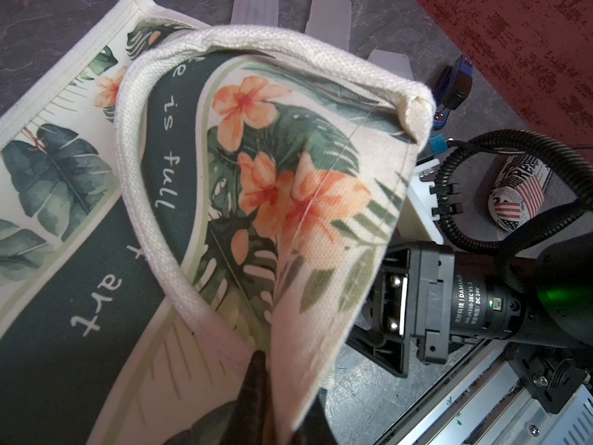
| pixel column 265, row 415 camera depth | 69 millimetres |
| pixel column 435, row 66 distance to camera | 498 millimetres |
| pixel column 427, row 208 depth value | 193 millimetres |
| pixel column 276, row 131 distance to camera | 109 millimetres |
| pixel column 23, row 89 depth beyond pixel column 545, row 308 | 120 millimetres |
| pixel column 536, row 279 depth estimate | 168 millimetres |
